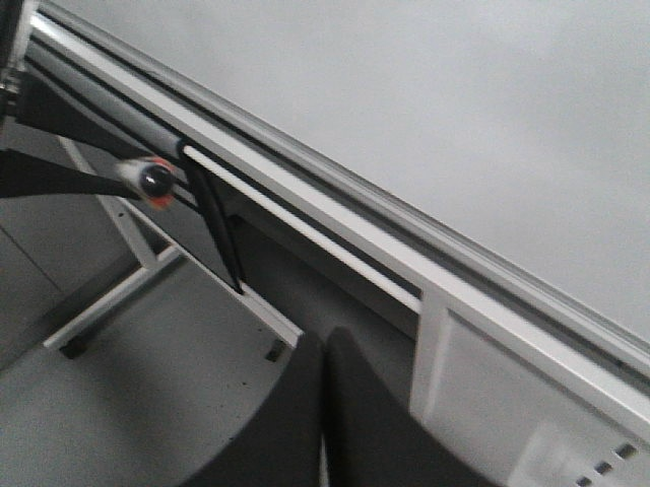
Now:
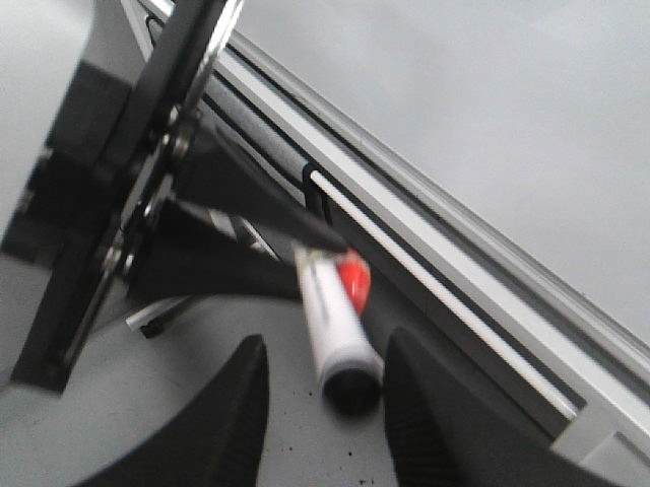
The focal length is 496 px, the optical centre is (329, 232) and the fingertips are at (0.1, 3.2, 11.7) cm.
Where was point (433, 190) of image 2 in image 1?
[288, 141]
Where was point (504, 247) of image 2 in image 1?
[347, 177]
